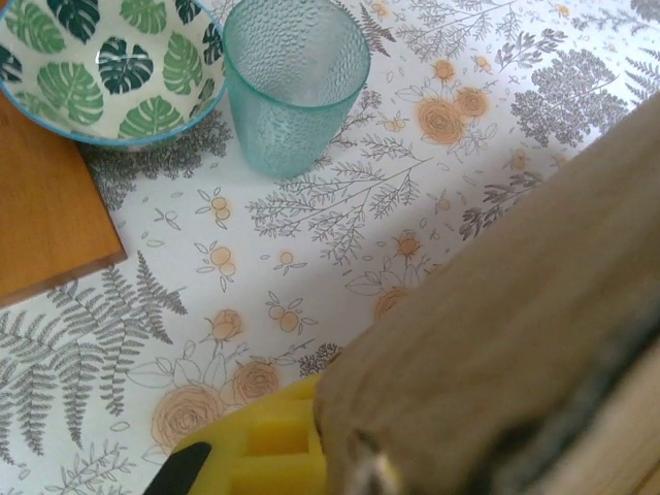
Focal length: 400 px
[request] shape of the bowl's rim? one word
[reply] round
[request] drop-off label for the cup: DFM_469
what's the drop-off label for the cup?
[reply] The cup's drop-off label is DFM_469.
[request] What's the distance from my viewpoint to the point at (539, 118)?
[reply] 37.1 centimeters
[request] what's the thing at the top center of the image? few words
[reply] teal textured glass cup
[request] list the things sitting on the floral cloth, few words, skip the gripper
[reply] bowl, glass cup, wooden board
